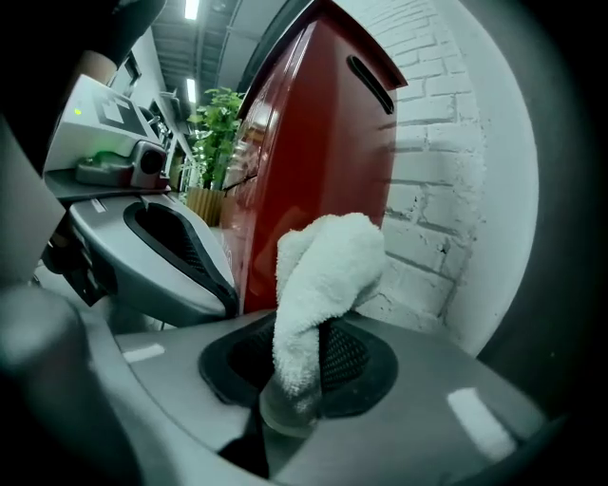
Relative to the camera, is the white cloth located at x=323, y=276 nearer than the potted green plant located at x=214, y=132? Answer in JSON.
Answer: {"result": true}
